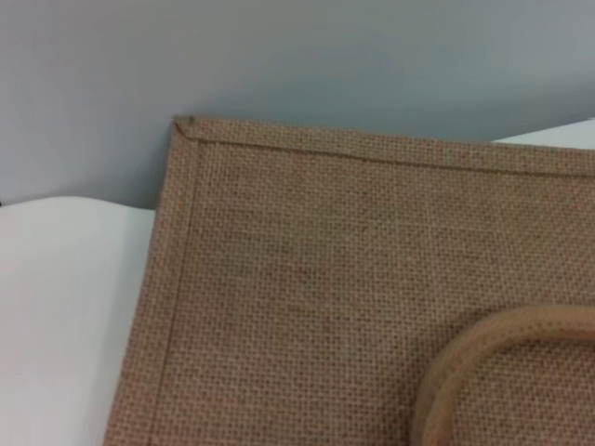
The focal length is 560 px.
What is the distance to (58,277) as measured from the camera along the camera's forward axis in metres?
0.236

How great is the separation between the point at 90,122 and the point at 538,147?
196mm

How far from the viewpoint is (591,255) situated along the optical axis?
0.778ft

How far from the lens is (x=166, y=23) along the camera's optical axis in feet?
0.683

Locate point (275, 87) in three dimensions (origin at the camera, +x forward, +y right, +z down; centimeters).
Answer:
(24.1, -0.7, -5.9)

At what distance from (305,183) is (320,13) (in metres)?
0.068

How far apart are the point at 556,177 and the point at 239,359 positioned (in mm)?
159

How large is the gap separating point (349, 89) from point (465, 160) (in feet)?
0.197

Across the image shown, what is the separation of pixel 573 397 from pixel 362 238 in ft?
0.320

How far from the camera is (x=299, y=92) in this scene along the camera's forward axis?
0.245m

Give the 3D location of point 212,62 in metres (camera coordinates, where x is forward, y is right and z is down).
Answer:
(0.225, -0.031, -0.065)

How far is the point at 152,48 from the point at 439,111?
13.5 cm

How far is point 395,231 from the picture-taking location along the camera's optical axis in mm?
235

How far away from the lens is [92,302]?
0.758ft

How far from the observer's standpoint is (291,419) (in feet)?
0.660

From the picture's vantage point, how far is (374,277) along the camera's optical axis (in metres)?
0.226

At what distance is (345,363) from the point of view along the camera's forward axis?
211mm

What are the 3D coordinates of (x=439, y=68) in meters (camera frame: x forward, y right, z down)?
(0.249, 0.065, -0.069)
